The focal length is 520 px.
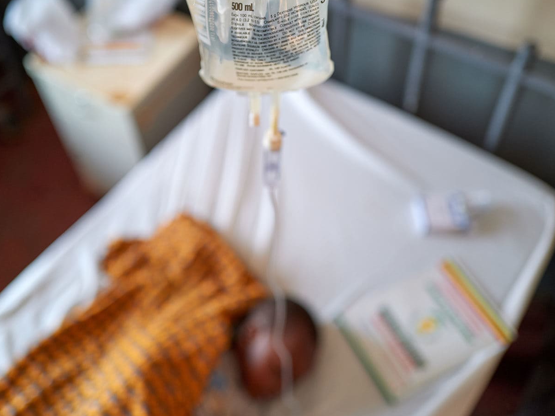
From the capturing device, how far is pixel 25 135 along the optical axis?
1838 millimetres

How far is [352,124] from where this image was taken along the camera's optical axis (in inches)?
52.9

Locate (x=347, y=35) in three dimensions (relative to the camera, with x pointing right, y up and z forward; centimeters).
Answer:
(18, 46, 136)

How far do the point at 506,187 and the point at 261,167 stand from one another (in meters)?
0.57

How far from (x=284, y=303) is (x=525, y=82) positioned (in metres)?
0.68

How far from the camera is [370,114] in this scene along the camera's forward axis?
1365 millimetres

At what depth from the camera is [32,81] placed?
82.1 inches

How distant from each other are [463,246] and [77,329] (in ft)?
2.72

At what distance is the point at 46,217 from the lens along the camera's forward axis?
1609 millimetres

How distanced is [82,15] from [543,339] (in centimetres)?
167

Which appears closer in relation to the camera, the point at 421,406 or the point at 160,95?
the point at 421,406

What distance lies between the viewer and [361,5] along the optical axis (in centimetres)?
127

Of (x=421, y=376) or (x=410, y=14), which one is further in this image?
(x=410, y=14)

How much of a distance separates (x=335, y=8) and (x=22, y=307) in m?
1.00

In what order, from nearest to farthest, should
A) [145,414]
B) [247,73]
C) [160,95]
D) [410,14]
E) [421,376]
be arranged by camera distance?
[247,73]
[145,414]
[421,376]
[410,14]
[160,95]

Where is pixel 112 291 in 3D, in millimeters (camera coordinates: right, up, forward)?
(-342, -174, 1057)

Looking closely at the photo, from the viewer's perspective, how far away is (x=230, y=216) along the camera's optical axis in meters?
1.21

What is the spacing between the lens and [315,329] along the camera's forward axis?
3.28 ft

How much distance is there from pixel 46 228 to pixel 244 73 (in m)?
1.30

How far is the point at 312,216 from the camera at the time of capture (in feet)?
3.97

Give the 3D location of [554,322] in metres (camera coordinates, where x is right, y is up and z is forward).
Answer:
(0.75, -0.31, 1.49)

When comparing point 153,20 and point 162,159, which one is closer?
point 162,159

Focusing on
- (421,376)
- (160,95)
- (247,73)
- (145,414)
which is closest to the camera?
(247,73)
